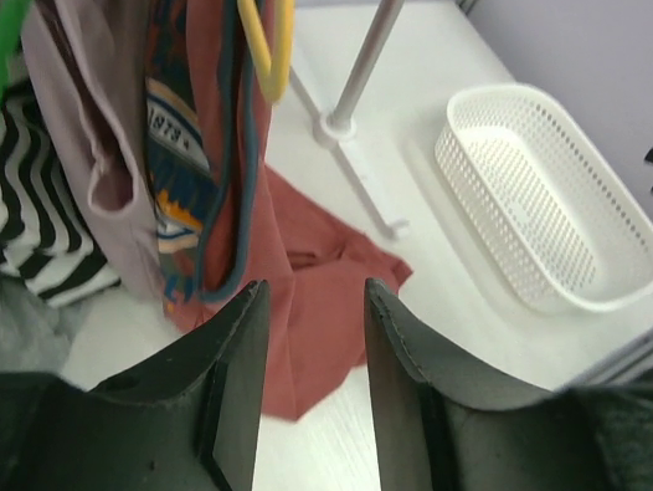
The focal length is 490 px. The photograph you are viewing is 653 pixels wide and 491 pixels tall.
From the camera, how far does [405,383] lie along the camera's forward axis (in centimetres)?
7.9

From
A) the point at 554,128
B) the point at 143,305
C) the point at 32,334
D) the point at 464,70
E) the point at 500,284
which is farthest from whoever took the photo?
the point at 464,70

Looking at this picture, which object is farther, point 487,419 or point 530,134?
point 530,134

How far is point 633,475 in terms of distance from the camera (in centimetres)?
3.0

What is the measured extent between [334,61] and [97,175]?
22.74 inches

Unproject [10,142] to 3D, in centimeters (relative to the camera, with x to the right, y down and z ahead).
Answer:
(-21.0, -6.8, 31.0)

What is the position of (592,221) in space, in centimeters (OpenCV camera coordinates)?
(41.5, -3.7, 76.3)

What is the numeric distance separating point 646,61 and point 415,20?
39.2 centimetres

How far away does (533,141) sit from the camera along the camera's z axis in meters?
0.819

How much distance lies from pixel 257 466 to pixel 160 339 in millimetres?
157

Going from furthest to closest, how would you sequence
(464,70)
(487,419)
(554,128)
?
1. (464,70)
2. (554,128)
3. (487,419)

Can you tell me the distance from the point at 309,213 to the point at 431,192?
0.671ft

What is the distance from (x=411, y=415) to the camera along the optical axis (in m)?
0.073

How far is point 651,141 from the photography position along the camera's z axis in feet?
2.626

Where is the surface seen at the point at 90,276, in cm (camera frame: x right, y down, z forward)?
(-21.2, 2.8, 42.8)

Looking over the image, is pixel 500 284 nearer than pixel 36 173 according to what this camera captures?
No

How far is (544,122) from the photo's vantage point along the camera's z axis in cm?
80.2

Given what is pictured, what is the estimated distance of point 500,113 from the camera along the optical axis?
0.804 metres

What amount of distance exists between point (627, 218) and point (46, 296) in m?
0.753

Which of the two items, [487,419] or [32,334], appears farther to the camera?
[32,334]

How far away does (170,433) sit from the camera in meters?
0.050

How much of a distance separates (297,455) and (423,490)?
46.1cm

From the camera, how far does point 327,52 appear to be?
78.0 cm
